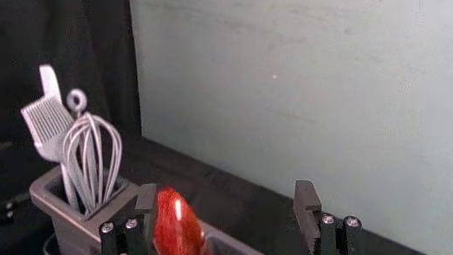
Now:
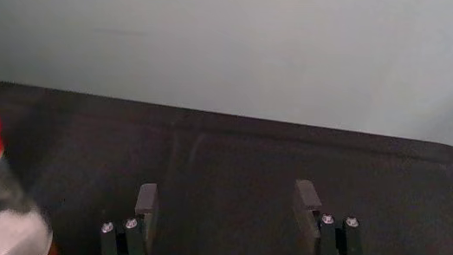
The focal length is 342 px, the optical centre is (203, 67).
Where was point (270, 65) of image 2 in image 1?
[448, 180]
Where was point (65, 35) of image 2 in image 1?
[241, 108]
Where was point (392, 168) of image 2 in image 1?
out of view
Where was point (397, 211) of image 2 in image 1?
out of view
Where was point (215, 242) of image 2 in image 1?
out of view
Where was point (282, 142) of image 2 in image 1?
out of view
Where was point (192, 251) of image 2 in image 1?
out of view
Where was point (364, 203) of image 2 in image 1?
out of view
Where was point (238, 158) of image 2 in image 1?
out of view
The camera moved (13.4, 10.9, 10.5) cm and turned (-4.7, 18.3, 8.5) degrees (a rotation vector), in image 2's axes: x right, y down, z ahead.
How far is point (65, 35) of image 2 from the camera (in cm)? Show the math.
In image 1: (241, 108)
Lens distortion: small
Corrected for the turn = (241, 108) rotated by (4.7, -18.3, -8.5) degrees = (135, 82)
Disparity in x = 135 - 65 = 70 px
Pixels from centre = 135 - 203 = -68 px
Depth = (focal length · move right - pixels from centre · move ahead) / disparity = (342 · 13.4 - (-68) · 10.5) / 70 = (4582.8 - (-714)) / 70 = 5296.8 / 70 = 75.7 cm
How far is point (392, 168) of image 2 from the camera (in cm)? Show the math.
In image 1: out of view, so can't triangulate
Depth by eye ≈ 34.6 cm
